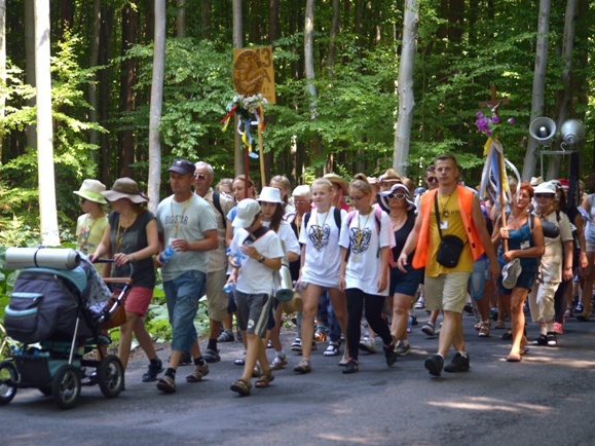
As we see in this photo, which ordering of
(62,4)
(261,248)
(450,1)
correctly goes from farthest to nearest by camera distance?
1. (62,4)
2. (450,1)
3. (261,248)

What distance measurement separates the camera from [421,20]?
23934 millimetres

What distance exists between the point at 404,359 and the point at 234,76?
4262 millimetres

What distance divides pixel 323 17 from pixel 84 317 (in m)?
30.5

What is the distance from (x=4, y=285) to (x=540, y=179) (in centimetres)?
778

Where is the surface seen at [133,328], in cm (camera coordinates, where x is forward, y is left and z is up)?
(906, 157, -100)

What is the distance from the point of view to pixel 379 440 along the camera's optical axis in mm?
6615

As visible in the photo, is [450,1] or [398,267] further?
[450,1]

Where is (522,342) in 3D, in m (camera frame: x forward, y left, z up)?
(10.97, -2.59, -1.38)

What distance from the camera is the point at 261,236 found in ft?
28.8

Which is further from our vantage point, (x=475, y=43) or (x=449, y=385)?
(x=475, y=43)

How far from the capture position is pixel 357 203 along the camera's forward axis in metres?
10.2

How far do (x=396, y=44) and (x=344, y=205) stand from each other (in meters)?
15.1

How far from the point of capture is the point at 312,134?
29.5m

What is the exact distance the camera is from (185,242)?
9.03 meters

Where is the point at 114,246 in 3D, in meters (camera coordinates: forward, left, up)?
(9.06, 1.74, -0.22)

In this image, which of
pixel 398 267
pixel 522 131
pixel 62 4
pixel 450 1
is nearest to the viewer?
pixel 398 267

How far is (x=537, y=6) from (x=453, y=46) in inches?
131

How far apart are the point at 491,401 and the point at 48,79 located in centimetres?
1987

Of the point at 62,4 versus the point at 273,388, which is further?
the point at 62,4

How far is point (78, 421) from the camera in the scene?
732cm

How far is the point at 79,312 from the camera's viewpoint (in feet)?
26.4

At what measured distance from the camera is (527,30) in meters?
28.0
